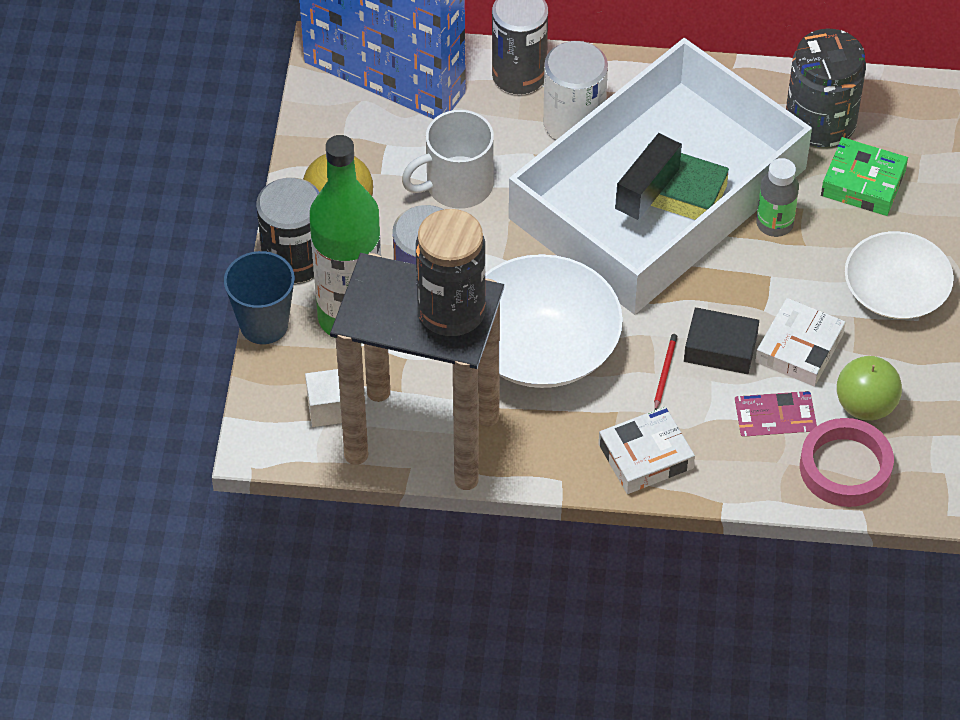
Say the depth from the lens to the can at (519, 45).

~10.9 ft

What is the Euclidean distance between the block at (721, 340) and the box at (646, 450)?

~0.6 ft

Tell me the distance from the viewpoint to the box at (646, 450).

~10.1 ft

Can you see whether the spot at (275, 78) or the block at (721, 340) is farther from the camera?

The spot at (275, 78)

